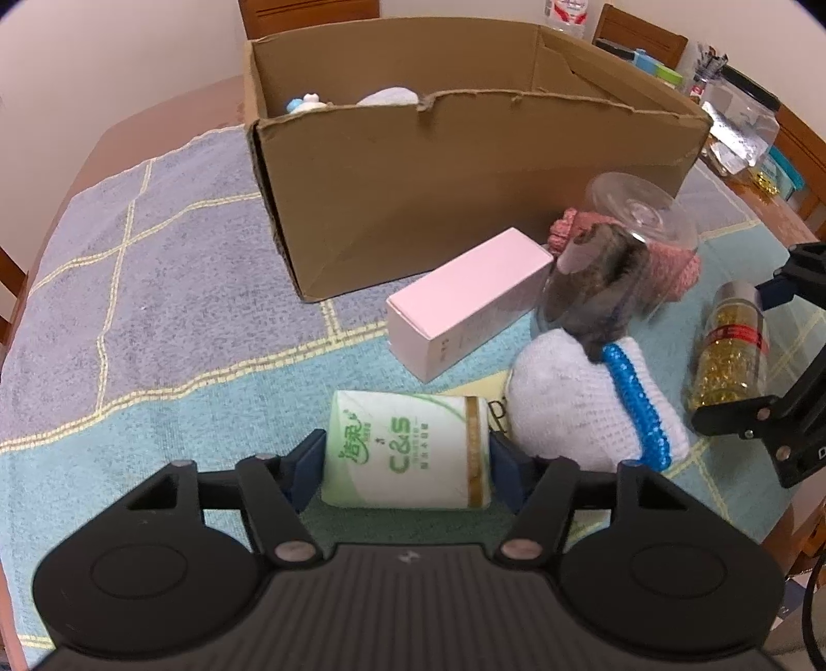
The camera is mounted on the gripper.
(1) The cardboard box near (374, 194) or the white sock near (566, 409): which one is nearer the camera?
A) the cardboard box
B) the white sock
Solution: B)
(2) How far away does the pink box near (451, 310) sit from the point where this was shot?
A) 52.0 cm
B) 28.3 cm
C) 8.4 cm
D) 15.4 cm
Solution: D)
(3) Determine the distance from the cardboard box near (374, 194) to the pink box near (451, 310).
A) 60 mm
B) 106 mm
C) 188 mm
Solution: A)
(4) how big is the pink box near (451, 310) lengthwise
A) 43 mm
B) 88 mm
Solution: B)
